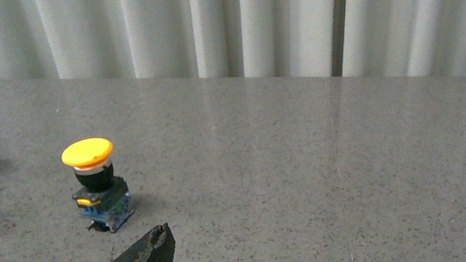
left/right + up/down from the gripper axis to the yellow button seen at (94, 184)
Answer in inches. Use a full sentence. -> It's 6.5 in left and 4.5 in down in the gripper's frame.
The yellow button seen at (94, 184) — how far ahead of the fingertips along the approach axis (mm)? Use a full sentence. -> The axial distance from the jaws to the yellow button seen at (94, 184) is 180 mm.
